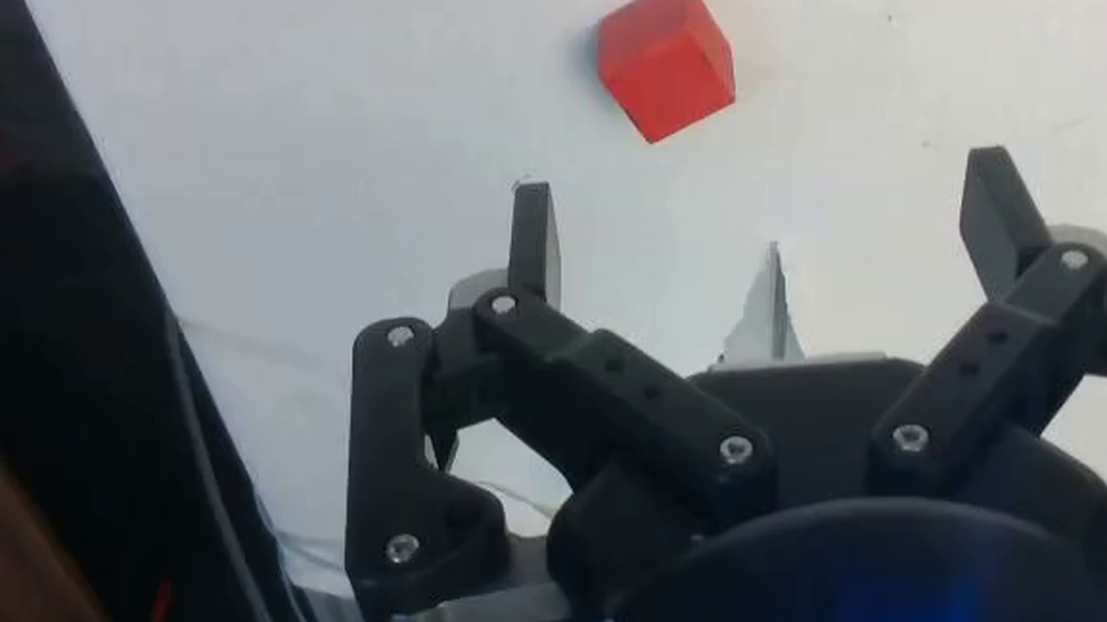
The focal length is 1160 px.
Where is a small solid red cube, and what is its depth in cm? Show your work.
Location: (665, 54)
Edges: (632, 3), (697, 120)
Span in pixels = √((697 - 632)² + (120 - 3)²) = 134 px
Actual span ≈ 6.4 cm
Depth = focal length · actual span / span in pixels = 1160 · 6.4 / 134 = 55.4 cm
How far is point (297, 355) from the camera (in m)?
0.766
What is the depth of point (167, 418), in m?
1.438
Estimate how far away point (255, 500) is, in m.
0.887
